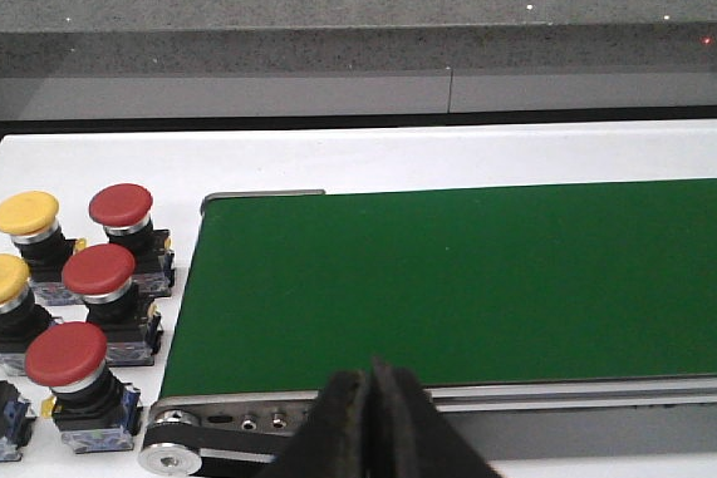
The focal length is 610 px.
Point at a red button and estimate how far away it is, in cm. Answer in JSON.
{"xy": [68, 353], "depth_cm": 30.1}
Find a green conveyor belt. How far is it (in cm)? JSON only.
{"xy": [595, 280], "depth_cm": 33.8}
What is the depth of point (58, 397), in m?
0.31
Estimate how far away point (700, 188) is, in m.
0.39
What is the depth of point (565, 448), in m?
0.34
